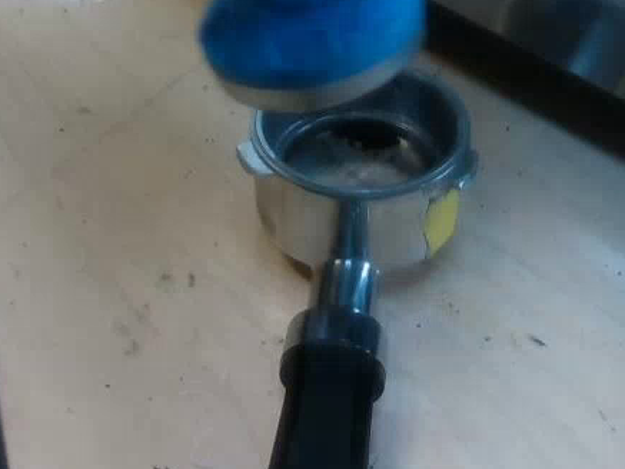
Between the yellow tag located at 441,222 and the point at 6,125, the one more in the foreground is the yellow tag located at 441,222.
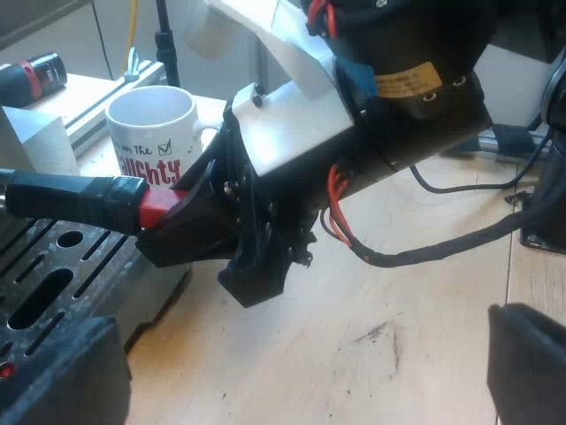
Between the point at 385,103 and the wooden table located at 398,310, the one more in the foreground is the point at 385,103.
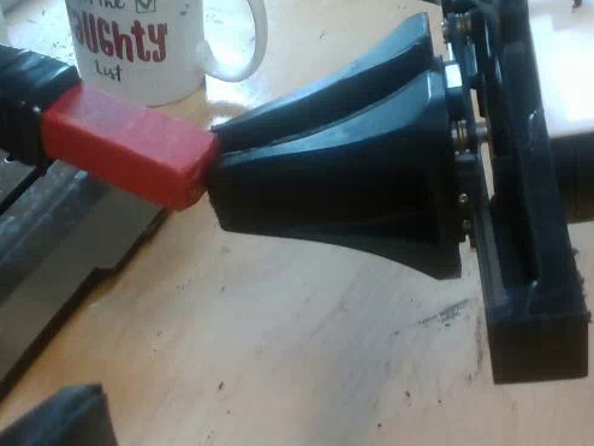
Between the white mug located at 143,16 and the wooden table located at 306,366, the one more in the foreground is the wooden table.
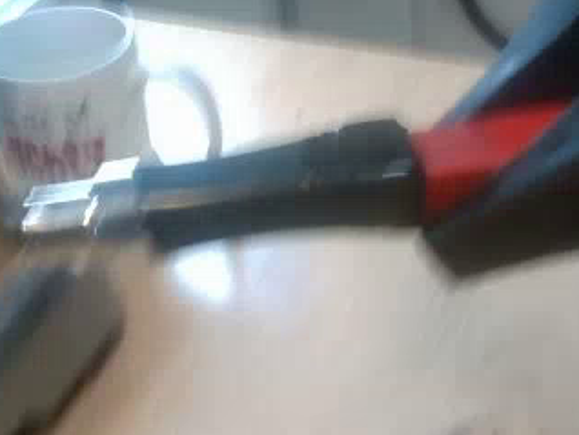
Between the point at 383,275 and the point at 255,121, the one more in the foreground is the point at 383,275.
